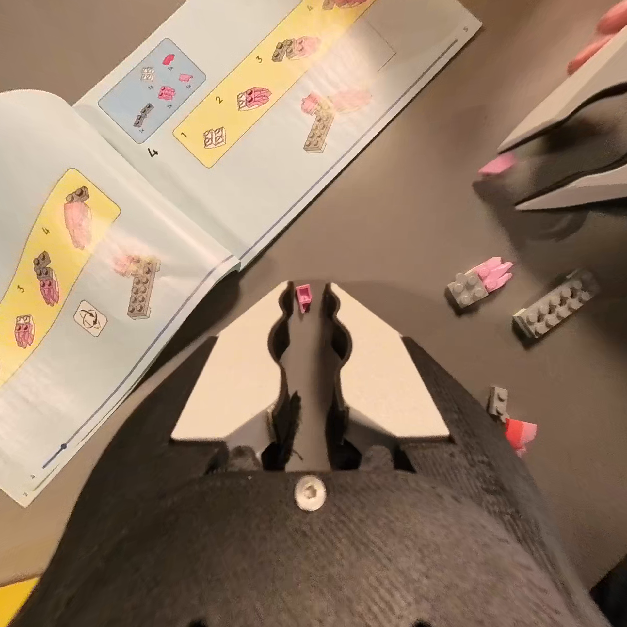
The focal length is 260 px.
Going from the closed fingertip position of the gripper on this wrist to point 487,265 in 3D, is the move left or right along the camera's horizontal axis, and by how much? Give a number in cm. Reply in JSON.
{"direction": "right", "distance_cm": 9.9}

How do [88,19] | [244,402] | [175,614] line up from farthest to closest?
[88,19], [244,402], [175,614]

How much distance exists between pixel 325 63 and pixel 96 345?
0.664 ft

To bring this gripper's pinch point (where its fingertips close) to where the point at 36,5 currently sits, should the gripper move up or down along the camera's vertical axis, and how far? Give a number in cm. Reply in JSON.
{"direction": "up", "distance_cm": 15.4}

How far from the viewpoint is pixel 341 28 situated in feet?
0.493

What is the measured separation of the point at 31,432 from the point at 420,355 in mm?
212

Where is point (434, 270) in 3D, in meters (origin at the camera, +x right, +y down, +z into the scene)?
(0.072, -0.025, 0.156)

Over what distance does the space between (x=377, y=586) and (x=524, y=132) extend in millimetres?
187

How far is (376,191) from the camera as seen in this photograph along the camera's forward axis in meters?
0.154

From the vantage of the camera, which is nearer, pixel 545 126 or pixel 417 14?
pixel 545 126

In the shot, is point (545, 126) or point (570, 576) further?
point (545, 126)

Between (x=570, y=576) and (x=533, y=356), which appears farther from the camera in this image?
(x=533, y=356)

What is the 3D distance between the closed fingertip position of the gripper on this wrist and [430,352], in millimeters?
80

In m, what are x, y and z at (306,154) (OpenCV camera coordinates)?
(-0.004, -0.091, 0.151)

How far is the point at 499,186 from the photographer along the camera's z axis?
15.6 cm

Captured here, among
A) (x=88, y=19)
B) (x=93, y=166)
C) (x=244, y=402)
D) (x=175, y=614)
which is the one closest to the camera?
(x=175, y=614)

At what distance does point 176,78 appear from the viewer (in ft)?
0.485

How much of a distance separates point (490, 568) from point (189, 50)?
9.32 inches

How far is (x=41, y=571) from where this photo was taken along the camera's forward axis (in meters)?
0.152

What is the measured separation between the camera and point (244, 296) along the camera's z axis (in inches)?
6.01

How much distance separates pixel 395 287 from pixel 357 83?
0.120m

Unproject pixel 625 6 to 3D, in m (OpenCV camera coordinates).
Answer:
(0.151, -0.149, 0.127)

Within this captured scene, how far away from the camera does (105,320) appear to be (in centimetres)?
13.6

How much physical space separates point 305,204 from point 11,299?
171 millimetres

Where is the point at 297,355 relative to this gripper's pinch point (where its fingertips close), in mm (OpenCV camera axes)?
(-10, 40, 2)

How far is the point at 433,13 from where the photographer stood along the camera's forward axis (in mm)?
151

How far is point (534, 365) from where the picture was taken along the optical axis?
0.522ft
